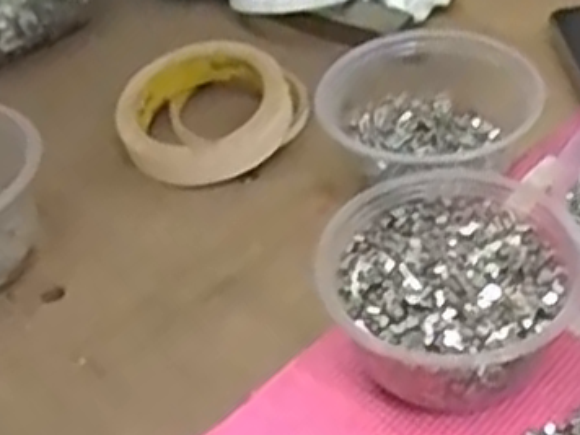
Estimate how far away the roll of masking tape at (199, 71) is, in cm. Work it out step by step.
Opposite edges: (115, 112), (309, 112)
True span ≈ 11.5 cm
Span in pixels = 309 - 115 = 194 px
Focal length ≈ 1040 px
Distance from the camera = focal length × true span / span in pixels = 1040 × 11.5 / 194 = 61.6 cm
